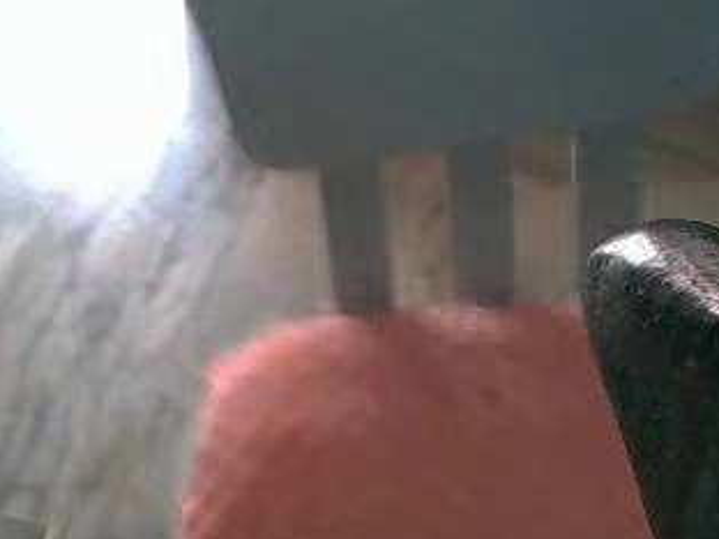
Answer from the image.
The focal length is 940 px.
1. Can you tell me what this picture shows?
It is a blurry close-up of a reddish, soft-looking object in front of a dark grey panel with vertical slats below it, with a black shape at the right edge.
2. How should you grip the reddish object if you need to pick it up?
Gently, by one edge.
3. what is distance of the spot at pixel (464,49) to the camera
Roughly 61.7 cm.
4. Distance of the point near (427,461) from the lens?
Roughly 58.2 cm.
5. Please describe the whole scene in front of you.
A rounded reddish object fills the lower middle, and above it is a dark grey panel with slats that looks like part of a chair back. A pale, mottled surface lies to the left under a very bright patch of light. A shiny black shape, likely part of my gripper, juts in from the right.
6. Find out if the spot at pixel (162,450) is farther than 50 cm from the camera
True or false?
True.
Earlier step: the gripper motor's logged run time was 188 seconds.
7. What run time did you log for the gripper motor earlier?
The logged run time was 188 seconds.
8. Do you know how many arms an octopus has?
An octopus has eight arms.
